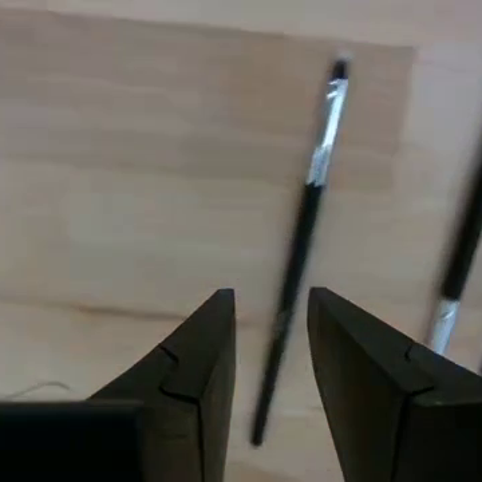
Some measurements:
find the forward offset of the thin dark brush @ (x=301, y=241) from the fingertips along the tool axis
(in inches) Roughly 1.7 inches.
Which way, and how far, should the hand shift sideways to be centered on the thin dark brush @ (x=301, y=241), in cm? About 1.1 centimetres to the right, I think.
